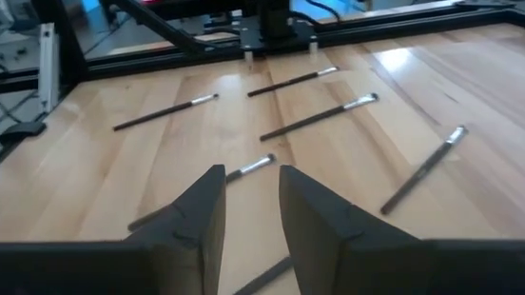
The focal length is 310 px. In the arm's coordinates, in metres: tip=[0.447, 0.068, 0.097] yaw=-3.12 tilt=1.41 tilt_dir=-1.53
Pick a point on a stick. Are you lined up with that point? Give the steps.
Stick: pixel (461, 131)
Where the gripper would land, going straight down: below the picture
Offset right in the picture ≈ 0.192 m
Offset up in the picture ≈ 0.154 m
Picture right, in the arm's axes = (cos(yaw), sin(yaw)) = (cos(-3.12), sin(-3.12)) = (-1.000, -0.022)
Picture up, in the arm's axes = (-sin(yaw), cos(yaw)) = (0.022, -1.000)
Move = offset right * picture right + offset up * picture up = 0.192 * (-1.000, -0.022) + 0.154 * (0.022, -1.000) = (-0.189, -0.158) m
Target = tip + move = (0.447, 0.068) + (-0.189, -0.158) = (0.258, -0.090) m
Length of the move = sqrt((-0.189)^2 + (-0.158)^2) = 0.246 m
Lined up (within 0.02 m)? 0.246 >= 0.02, so no
